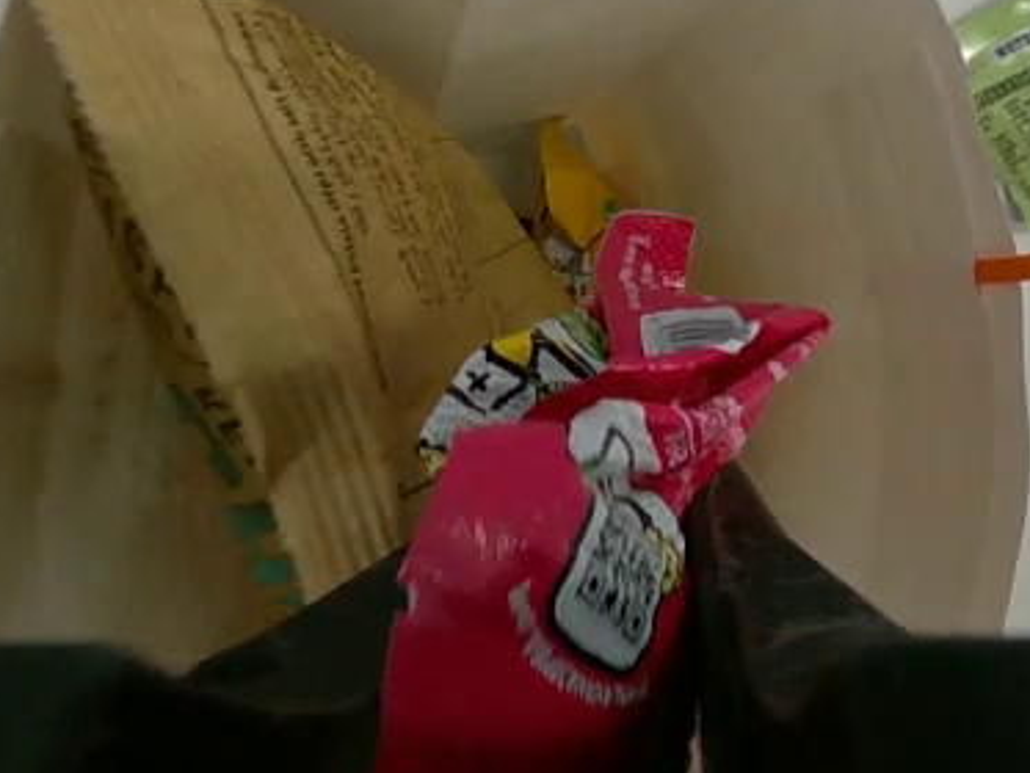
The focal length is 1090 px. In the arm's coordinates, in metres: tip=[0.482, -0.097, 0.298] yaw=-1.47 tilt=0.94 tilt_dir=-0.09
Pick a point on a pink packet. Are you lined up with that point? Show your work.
Pink packet: at (539, 713)
Spot straight below the gripper: (480, 416)
Error right in the picture ~ -0.019 m, ignoring height (the point only appears right of the landing spot because of the viewpoint)
Error up in the picture ~ -0.012 m
Picture right, in the arm's axes = (cos(yaw), sin(yaw)) = (cos(-1.47), sin(-1.47)) = (0.101, -0.995)
Picture up, in the arm's axes = (-sin(yaw), cos(yaw)) = (0.995, 0.101)
Move = error right * picture right + error up * picture up = -0.019 * (0.101, -0.995) + (-0.012) * (0.995, 0.101) = (-0.014, 0.018) m
Goal = tip + move = (0.482, -0.097) + (-0.014, 0.018) = (0.468, -0.079) m
Distance to move = sqrt((-0.014)**2 + 0.018**2) = 0.023 m
Lined up (within 0.02 m)? 0.023 >= 0.02, so no
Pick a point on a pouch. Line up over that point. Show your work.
Pouch: at (258, 269)
Spot straight below the gripper: (480, 416)
Error right in the picture ~ -0.048 m
Error up in the picture ~ 0.027 m
Picture right, in the arm's axes = (cos(yaw), sin(yaw)) = (cos(-1.47), sin(-1.47)) = (0.101, -0.995)
Picture up, in the arm's axes = (-sin(yaw), cos(yaw)) = (0.995, 0.101)
Move = error right * picture right + error up * picture up = -0.048 * (0.101, -0.995) + 0.027 * (0.995, 0.101) = (0.022, 0.050) m
Goal = tip + move = (0.482, -0.097) + (0.022, 0.050) = (0.504, -0.047) m
Distance to move = sqrt(0.022**2 + 0.050**2) = 0.055 m
Lined up to begin with (within 0.02 m)? 0.055 >= 0.02, so no
